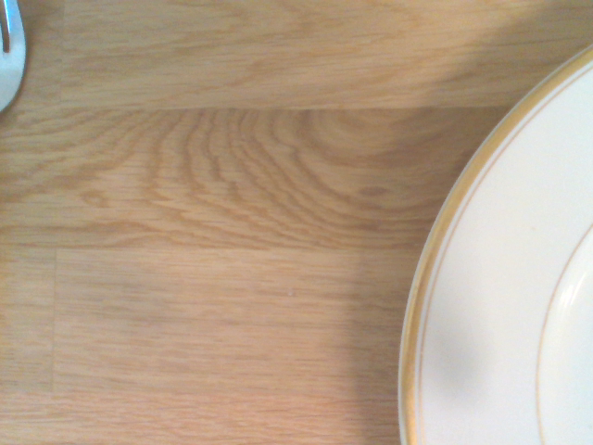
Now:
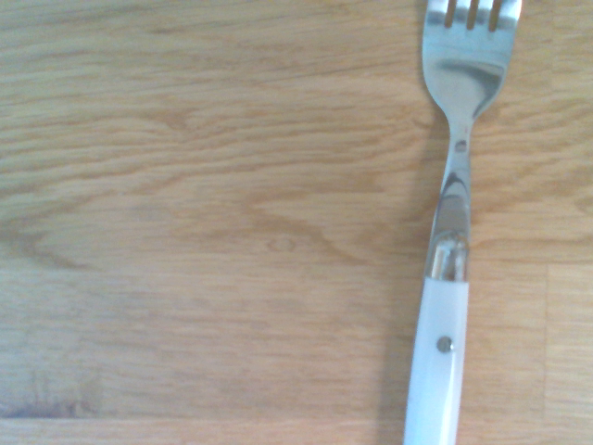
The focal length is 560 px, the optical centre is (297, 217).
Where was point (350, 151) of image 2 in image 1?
out of view
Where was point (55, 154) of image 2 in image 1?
out of view
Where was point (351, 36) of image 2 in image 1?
out of view
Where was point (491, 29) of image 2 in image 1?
[6, 50]
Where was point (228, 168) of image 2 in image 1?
out of view
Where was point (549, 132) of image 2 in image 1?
[58, 134]
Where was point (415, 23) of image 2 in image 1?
out of view
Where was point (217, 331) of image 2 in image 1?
out of view
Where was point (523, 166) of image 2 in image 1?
[36, 163]
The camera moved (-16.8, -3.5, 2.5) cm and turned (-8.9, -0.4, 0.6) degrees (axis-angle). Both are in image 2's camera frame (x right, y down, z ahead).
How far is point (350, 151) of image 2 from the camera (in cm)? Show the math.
Match in image 1: out of view, so can't triangulate
Estimated depth ≈ 18.2 cm
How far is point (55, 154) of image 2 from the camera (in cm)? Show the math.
Match in image 1: out of view, so can't triangulate
Estimated depth ≈ 18.5 cm
